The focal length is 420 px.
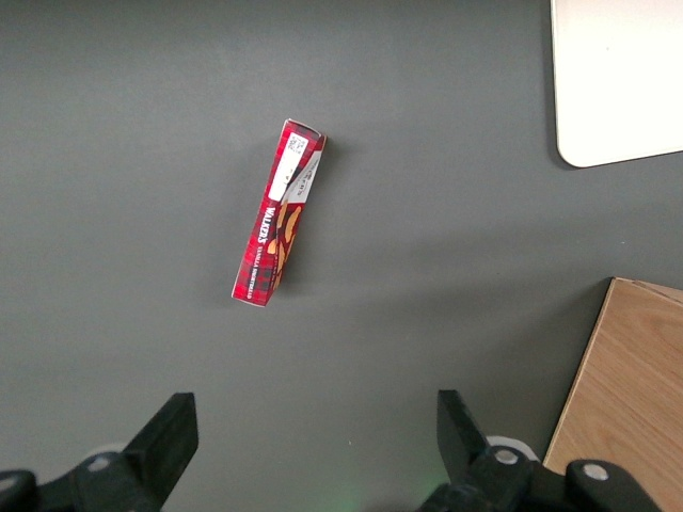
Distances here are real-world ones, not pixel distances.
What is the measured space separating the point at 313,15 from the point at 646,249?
21.02 inches

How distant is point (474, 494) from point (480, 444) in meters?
0.030

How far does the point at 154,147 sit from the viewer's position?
0.538 metres

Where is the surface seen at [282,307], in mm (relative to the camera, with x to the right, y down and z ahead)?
(-89, 66, 594)

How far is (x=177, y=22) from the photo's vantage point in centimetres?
49.9

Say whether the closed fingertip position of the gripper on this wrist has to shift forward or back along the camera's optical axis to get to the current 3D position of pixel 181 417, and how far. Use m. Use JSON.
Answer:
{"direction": "back", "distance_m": 0.029}

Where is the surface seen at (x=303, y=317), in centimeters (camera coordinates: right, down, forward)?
(-5.9, 8.0, 59.7)

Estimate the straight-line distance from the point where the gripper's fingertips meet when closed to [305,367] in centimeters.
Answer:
46.8

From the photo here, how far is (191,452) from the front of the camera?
145 mm

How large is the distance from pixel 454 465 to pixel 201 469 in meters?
0.666

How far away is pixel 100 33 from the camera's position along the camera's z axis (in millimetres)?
504

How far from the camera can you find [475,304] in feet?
1.927

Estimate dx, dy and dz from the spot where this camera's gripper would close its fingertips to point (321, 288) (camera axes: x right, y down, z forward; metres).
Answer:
(-0.020, -0.014, 0.421)

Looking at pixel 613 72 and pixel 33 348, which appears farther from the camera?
pixel 33 348

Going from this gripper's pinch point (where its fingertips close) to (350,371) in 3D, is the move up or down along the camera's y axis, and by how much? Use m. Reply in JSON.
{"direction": "down", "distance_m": 0.112}

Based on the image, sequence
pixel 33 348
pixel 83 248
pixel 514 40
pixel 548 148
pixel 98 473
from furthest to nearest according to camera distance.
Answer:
pixel 33 348
pixel 83 248
pixel 548 148
pixel 514 40
pixel 98 473

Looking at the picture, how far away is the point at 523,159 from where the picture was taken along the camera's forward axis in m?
0.534

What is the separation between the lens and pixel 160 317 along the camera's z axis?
60.0 centimetres

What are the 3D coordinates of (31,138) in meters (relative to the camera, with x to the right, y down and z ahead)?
(-0.409, -0.161, 0.537)

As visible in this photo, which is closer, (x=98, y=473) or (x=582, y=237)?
(x=98, y=473)

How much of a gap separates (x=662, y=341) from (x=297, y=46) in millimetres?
555

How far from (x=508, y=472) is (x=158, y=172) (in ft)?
1.831

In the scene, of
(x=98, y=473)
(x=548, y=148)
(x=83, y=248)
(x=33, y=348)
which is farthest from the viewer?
(x=33, y=348)

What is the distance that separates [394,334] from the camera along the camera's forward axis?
601 millimetres

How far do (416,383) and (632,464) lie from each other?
0.275 m

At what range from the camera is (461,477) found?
0.105 meters

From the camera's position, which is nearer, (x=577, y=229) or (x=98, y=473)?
(x=98, y=473)
